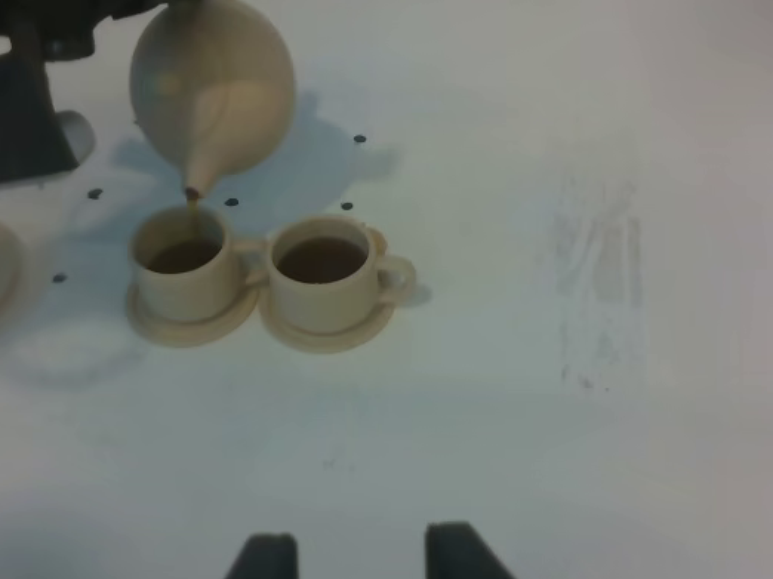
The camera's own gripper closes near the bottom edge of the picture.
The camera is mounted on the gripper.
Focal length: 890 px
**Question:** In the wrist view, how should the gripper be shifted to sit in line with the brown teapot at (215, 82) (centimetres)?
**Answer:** 4.6 to the left and 3.1 up

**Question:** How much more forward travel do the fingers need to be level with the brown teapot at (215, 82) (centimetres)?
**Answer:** 30.5

